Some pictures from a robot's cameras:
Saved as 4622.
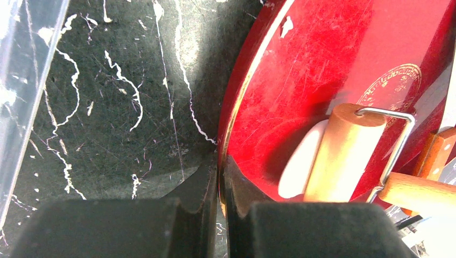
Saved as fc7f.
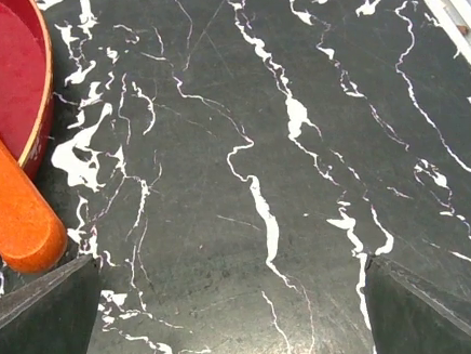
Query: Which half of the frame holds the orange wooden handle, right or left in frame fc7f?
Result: left
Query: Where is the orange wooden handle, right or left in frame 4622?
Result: right
